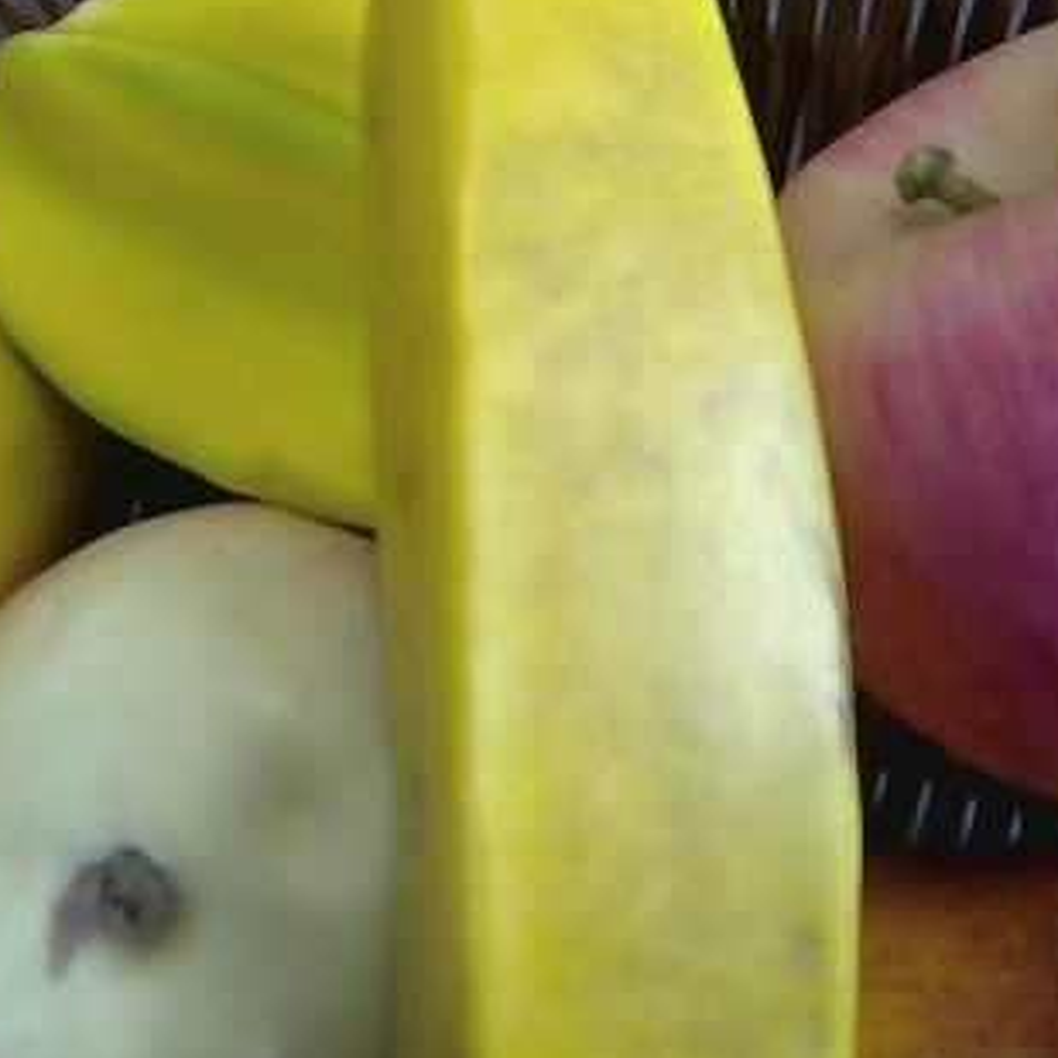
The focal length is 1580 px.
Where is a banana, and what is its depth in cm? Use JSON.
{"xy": [631, 857], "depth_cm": 13.1}
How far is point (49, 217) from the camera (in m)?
0.197
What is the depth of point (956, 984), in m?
0.157
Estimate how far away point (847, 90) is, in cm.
21.2
